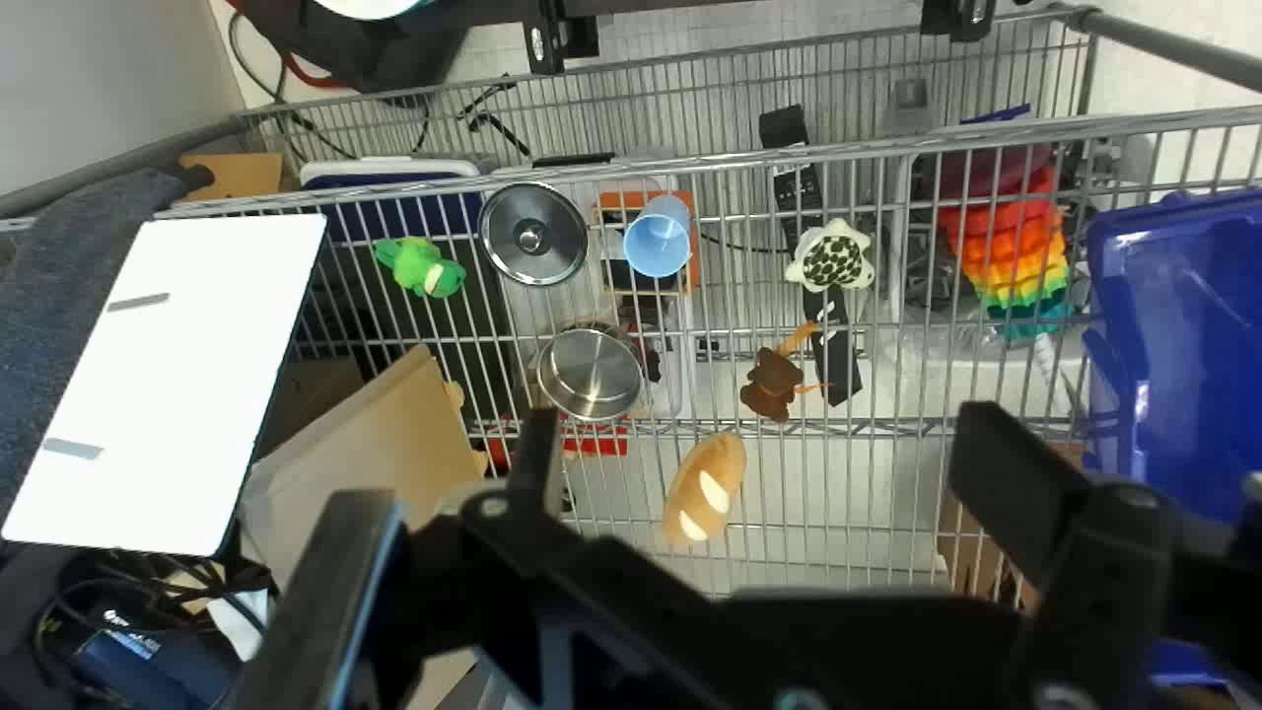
Find the round silver lid in the camera frame (x right, y down, z forward) and report its coordinates in m.
(-0.080, -0.101, 0.594)
